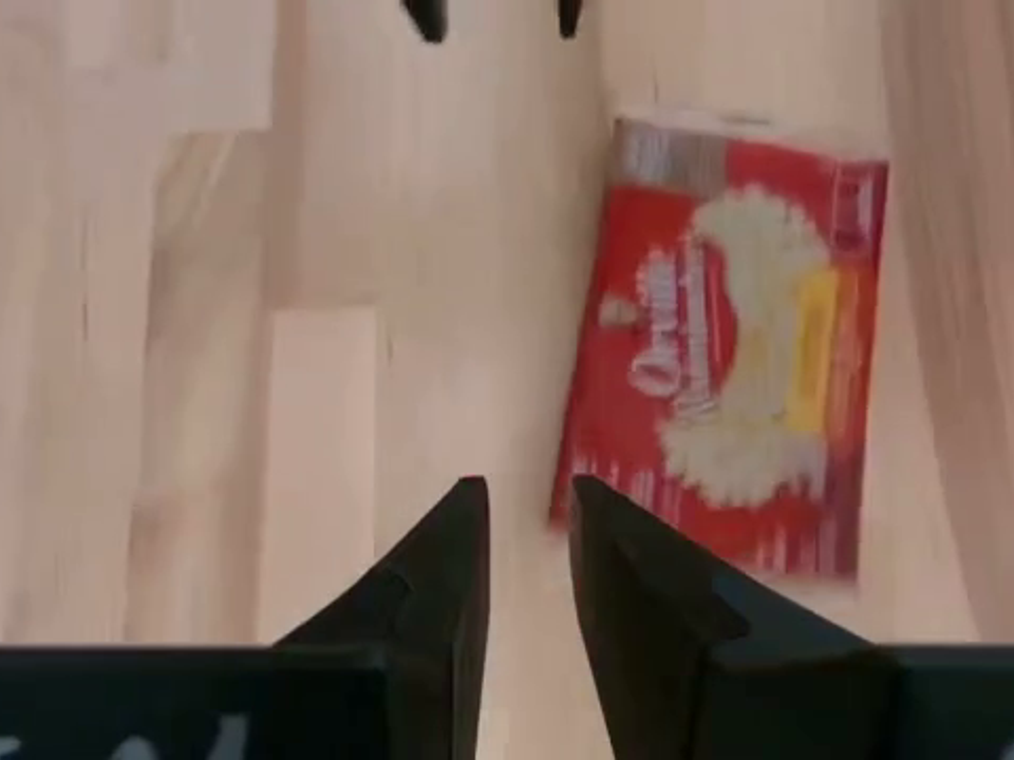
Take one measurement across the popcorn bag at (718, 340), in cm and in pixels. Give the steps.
Actual span ≈ 10.1 cm
Edge pixels: (584, 319), (869, 365)
Apparent span = √((869 - 584)² + (365 - 319)²) = 289 px
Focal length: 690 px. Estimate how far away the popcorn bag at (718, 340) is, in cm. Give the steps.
Distance = focal length × actual span / apparent span = 690 × 10.1 / 289 = 24.1 cm
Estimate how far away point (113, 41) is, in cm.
29.0
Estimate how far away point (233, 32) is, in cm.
28.8
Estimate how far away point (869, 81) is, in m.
0.273
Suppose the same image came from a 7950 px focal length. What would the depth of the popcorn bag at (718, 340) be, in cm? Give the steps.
Distance = focal length × actual span / apparent span = 7950 × 10.1 / 289 = 277.8 cm
